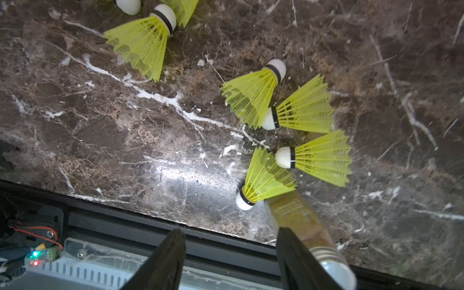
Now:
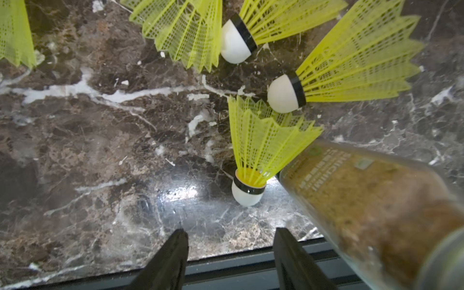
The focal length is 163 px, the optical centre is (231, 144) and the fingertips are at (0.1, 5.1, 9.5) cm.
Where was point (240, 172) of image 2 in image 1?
[245, 189]
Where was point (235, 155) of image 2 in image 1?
[246, 178]
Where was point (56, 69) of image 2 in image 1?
[163, 85]
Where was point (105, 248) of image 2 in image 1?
[146, 197]
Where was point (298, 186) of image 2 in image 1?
[273, 210]
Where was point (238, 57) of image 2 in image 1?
[268, 127]
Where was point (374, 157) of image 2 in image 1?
[311, 212]
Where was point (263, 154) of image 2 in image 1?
[263, 185]
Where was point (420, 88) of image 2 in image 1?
[365, 185]
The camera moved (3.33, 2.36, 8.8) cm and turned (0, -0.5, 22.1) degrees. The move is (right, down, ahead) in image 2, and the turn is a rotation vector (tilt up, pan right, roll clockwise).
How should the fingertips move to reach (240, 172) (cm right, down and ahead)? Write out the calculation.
In image 1: (245, 189)
Lens distortion: small, but non-square pixels can throw off triangulation
Depth by eye ≈ 12.3 cm
Right of the camera = (x − centre x) × depth ÷ focal length = (240 − 231) × 12.3 ÷ 163 = 0.7 cm
Down from the camera = (y − centre y) × depth ÷ focal length = (172 − 144) × 12.3 ÷ 163 = 2.1 cm
From the fingertips = (right, down, depth) − fingertips = (0.7, 2.1, 12.3) − (0.1, 5.1, 9.5) = (0.6, -3.0, 2.8) cm
If I closed now, would that point be between the fingertips? no
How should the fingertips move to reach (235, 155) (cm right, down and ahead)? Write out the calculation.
In image 1: (246, 178)
Lens distortion: small
Corrected for the turn = (246, 178) rotated by (0, 0.5, -22.1) degrees = (259, 170)
Parallax in x = 259 − 235 = 24 px
Pixels from centre = 259 − 231 = 28 px
Depth = (focal length × move right − pixels from centre × move ahead) ÷ parallax = (163 × 3.33 − 28 × 8.8) ÷ 24 = (542.79 − 246.4) ÷ 24 = 296.39 ÷ 24 = 12.3 cm
Right of the camera = (x − centre x) × depth ÷ focal length = (235 − 231) × 12.3 ÷ 163 = 0.3 cm
Down from the camera = (y − centre y) × depth ÷ focal length = (155 − 144) × 12.3 ÷ 163 = 0.8 cm
From the fingertips = (right, down, depth) − fingertips = (0.3, 0.8, 12.3) − (0.1, 5.1, 9.5) = (0.2, -4.3, 2.8) cm
If I closed now, would that point be between the fingertips? no
